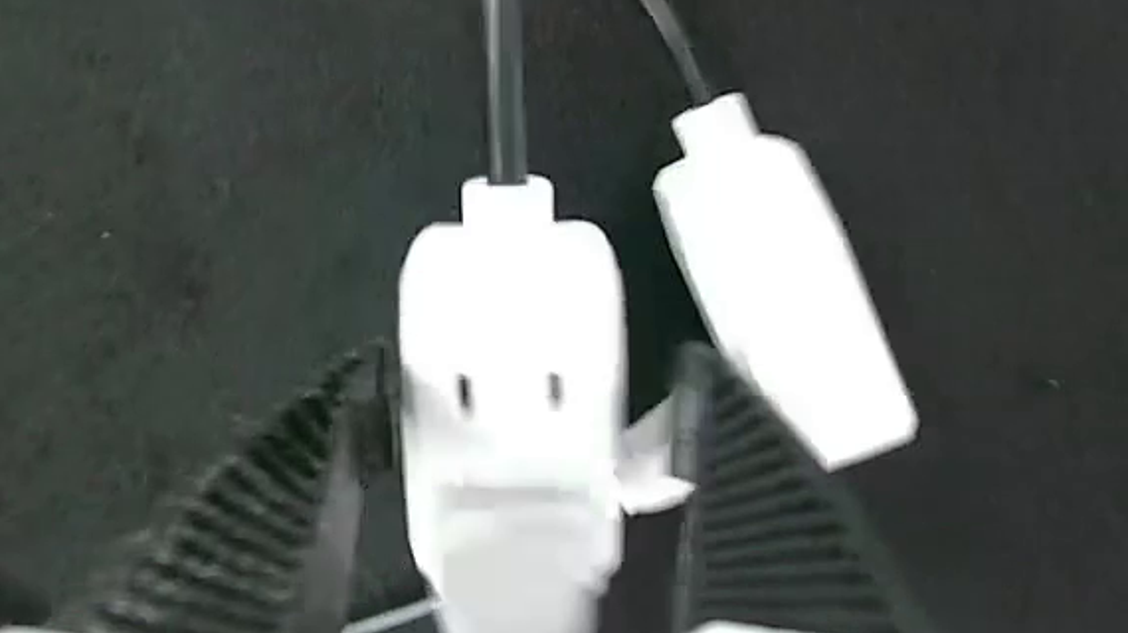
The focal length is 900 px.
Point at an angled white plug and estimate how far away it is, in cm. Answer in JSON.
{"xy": [756, 234], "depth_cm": 12.5}
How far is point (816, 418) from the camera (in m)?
0.126
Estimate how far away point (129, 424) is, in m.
0.151
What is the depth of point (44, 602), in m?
0.154
